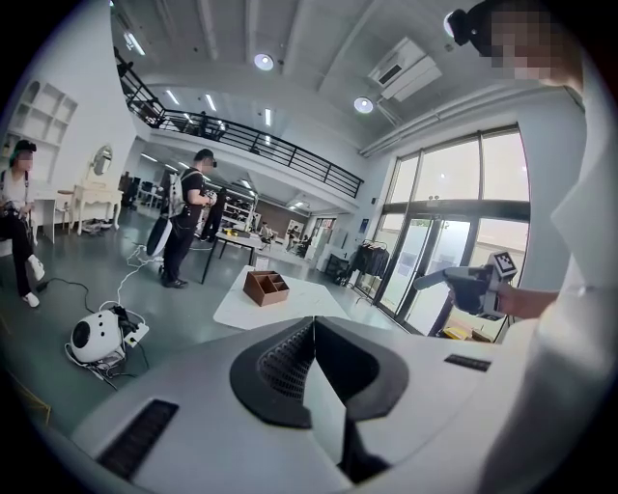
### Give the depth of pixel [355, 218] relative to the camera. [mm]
4769 millimetres

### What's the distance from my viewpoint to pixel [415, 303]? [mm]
2483 millimetres

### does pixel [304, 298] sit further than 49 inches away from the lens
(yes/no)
no

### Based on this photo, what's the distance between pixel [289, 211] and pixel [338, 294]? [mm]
5101 millimetres

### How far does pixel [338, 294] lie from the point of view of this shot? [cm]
343.3 centimetres

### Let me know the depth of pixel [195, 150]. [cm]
328.6 centimetres

